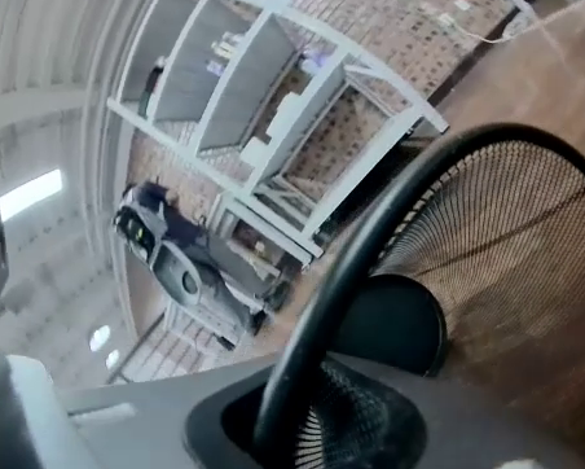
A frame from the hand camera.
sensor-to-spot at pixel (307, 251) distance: 1.3 m
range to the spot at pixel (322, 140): 1.4 m
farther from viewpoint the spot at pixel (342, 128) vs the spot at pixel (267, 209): the spot at pixel (342, 128)
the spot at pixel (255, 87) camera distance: 1.2 m
